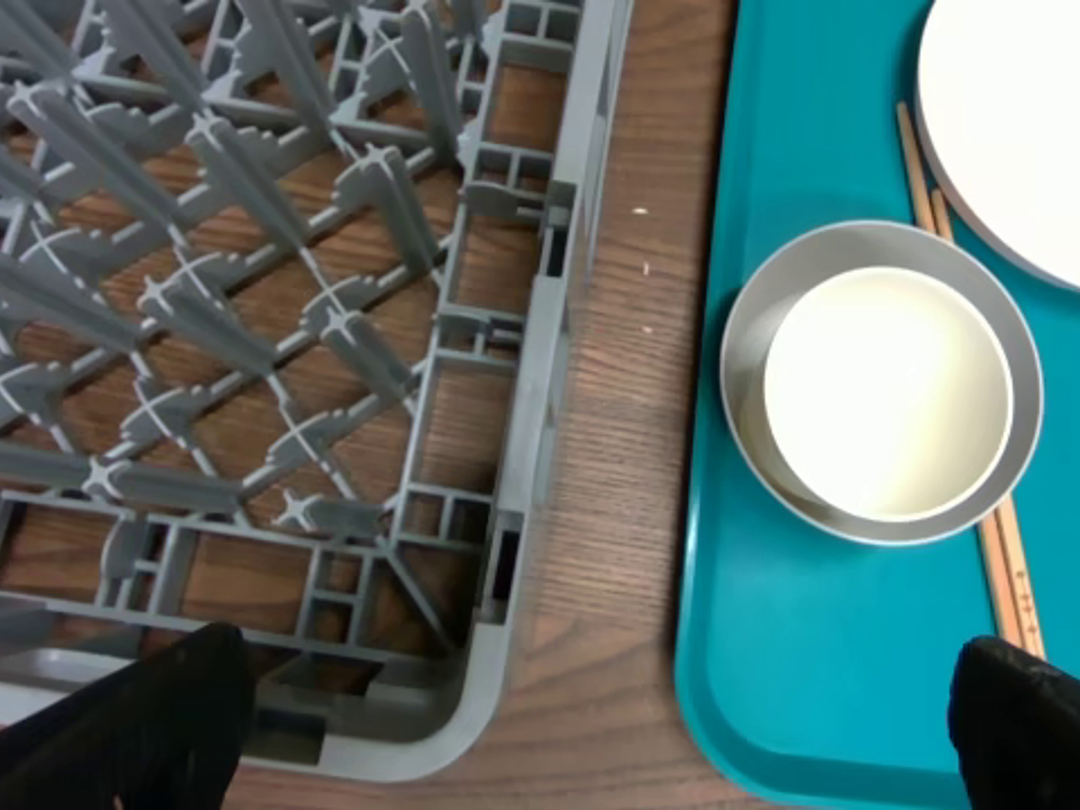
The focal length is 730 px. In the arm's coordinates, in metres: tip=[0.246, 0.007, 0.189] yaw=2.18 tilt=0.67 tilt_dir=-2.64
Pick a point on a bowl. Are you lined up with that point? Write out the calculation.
Bowl: pixel (869, 289)
Spot straight below the gripper: (557, 594)
Error right in the image ≈ 0.089 m
Error up in the image ≈ 0.095 m
Image right, in the arm's axes = (cos(yaw), sin(yaw)) = (cos(2.18), sin(2.18)) = (-0.572, 0.820)
Image up, in the arm's axes = (-sin(yaw), cos(yaw)) = (-0.820, -0.572)
Move = error right × image right + error up × image up = 0.089 × (-0.572, 0.820) + 0.095 × (-0.820, -0.572) = (-0.129, 0.019) m
Goal = tip + move = (0.246, 0.007) + (-0.129, 0.019) = (0.117, 0.026) m
Distance to move = √((-0.129)² + 0.019²) = 0.130 m
Lined up (within 0.02 m)? 0.130 ≥ 0.02, so no
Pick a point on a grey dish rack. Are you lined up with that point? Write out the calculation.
Grey dish rack: pixel (75, 70)
Spot straight below the gripper: (557, 594)
Error right in the image ≈ -0.199 m
Error up in the image ≈ 0.202 m
Image right, in the arm's axes = (cos(yaw), sin(yaw)) = (cos(2.18), sin(2.18)) = (-0.572, 0.820)
Image up, in the arm's axes = (-sin(yaw), cos(yaw)) = (-0.820, -0.572)
Move = error right × image right + error up × image up = -0.199 × (-0.572, 0.820) + 0.202 × (-0.820, -0.572) = (-0.052, -0.279) m
Goal = tip + move = (0.246, 0.007) + (-0.052, -0.279) = (0.194, -0.272) m
Distance to move = √((-0.052)² + (-0.279)²) = 0.284 m
Lined up (within 0.02 m)? 0.284 ≥ 0.02, so no
